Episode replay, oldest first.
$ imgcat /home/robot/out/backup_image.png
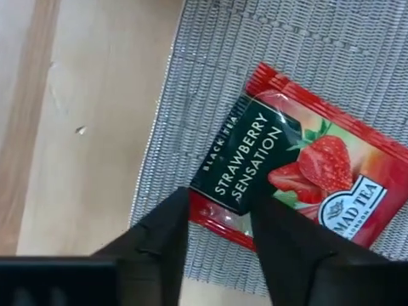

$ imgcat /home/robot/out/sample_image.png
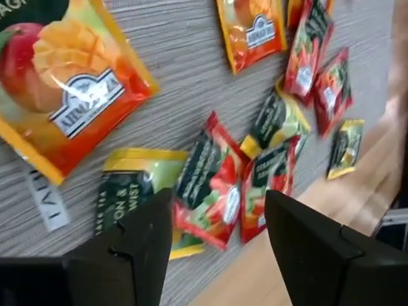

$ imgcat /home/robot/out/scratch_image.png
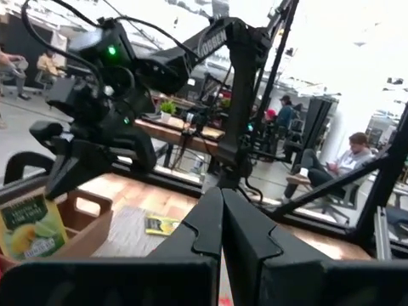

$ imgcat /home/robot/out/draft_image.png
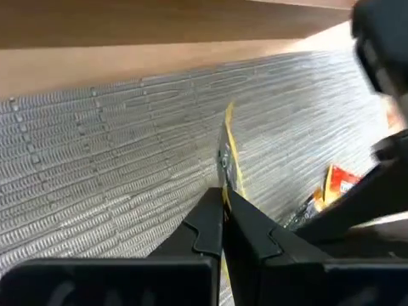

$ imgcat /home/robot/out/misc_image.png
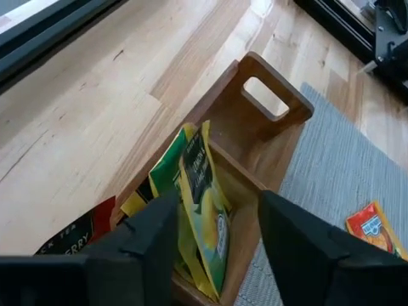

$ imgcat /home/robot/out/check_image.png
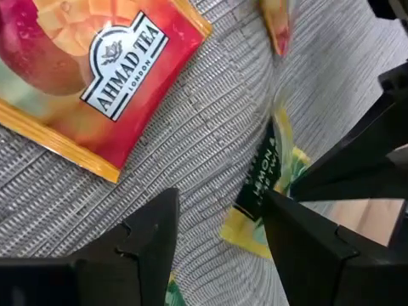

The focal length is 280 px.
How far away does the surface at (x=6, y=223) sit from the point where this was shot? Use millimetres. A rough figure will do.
70 millimetres.
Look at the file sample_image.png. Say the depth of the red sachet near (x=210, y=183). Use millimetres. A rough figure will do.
171 millimetres.
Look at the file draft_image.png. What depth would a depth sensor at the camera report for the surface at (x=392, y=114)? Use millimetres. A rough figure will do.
329 millimetres.
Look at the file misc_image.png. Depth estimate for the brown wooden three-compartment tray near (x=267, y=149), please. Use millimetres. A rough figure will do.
228 millimetres.
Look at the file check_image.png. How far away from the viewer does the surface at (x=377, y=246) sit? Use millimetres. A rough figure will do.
64 millimetres.
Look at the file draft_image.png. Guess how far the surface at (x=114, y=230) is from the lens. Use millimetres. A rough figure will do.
122 millimetres.
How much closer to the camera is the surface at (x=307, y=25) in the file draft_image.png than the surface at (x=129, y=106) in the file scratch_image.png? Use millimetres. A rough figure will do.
201 millimetres.
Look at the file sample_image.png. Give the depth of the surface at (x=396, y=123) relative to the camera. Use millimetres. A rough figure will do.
467 millimetres.
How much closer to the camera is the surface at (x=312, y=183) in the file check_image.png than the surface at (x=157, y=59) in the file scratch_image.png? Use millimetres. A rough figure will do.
274 millimetres.
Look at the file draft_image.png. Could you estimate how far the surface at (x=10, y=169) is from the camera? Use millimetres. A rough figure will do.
100 millimetres.
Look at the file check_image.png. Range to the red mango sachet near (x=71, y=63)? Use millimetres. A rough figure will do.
73 millimetres.
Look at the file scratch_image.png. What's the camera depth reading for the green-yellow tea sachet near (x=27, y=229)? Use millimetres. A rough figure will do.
292 millimetres.
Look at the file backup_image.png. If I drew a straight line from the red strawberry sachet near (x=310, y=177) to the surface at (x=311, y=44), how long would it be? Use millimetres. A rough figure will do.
49 millimetres.
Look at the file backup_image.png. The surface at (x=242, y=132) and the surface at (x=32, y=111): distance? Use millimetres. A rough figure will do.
76 millimetres.
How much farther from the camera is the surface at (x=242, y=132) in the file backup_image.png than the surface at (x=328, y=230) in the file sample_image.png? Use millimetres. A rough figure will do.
30 millimetres.
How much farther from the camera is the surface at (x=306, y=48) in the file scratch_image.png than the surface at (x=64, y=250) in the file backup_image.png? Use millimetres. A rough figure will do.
4206 millimetres.
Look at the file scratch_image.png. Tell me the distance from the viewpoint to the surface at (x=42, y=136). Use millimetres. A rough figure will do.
366 millimetres.
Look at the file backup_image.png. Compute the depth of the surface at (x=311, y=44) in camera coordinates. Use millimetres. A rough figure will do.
100 millimetres.
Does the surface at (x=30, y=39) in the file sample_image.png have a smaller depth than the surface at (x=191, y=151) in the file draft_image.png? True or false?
True.
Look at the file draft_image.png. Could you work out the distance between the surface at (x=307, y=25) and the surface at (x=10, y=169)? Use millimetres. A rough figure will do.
189 millimetres.
